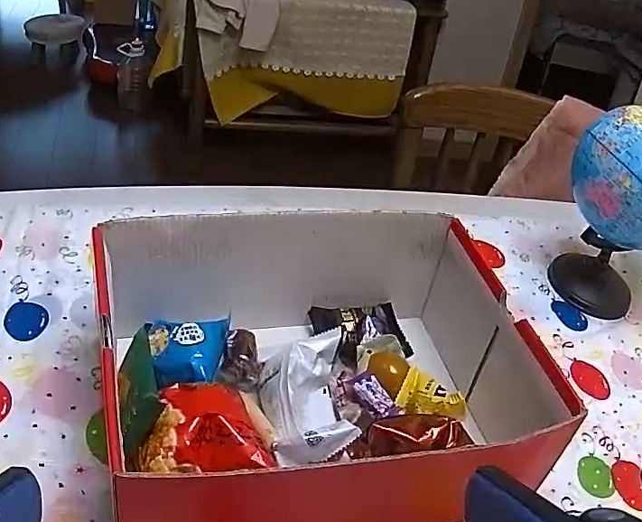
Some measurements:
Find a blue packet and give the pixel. column 185, row 343
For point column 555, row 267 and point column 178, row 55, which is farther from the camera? Comparing how far point column 555, row 267 and point column 178, row 55 are from the camera, the farther is point column 178, row 55.
